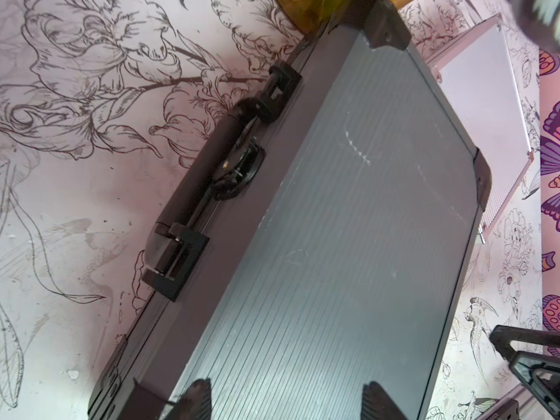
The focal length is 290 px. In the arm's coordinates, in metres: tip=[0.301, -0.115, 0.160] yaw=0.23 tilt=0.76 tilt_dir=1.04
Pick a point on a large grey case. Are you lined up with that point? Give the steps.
Large grey case: pixel (312, 308)
Where the gripper would land if lowered straight down: (232, 352)
Gap right in the picture ≈ 0.047 m
Gap up in the picture ≈ 0.015 m
Picture right, in the arm's axes = (cos(yaw), sin(yaw)) = (cos(0.23), sin(0.23)) = (0.974, 0.228)
Picture up, in the arm's axes = (-sin(yaw), cos(yaw)) = (-0.228, 0.974)
Move = gap right × picture right + gap up × picture up = 0.047 × (0.974, 0.228) + 0.015 × (-0.228, 0.974) = (0.042, 0.025) m
Goal = tip + move = (0.301, -0.115) + (0.042, 0.025) = (0.343, -0.090) m
Distance to move = √(0.042² + 0.025²) = 0.049 m
Lined up (within 0.02 m)? 0.049 ≥ 0.02, so no
